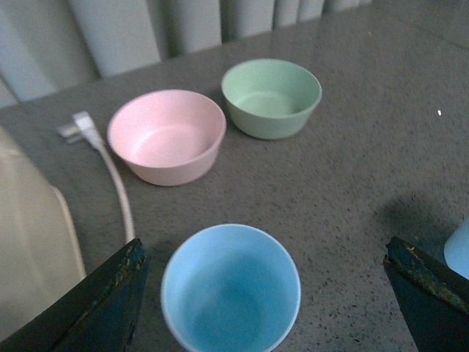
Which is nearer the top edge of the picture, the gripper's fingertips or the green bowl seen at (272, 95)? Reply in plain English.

The green bowl seen at (272, 95) is closer to the top edge than the gripper's fingertips.

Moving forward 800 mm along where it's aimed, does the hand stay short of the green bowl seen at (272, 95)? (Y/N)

N

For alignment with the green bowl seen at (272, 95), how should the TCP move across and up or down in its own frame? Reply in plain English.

Shift 45 mm right and 31 mm down.

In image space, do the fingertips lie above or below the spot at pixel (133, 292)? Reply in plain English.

In the photo, the fingertips are above the spot at pixel (133, 292).

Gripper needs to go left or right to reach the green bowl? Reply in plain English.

Right, judging by the image.

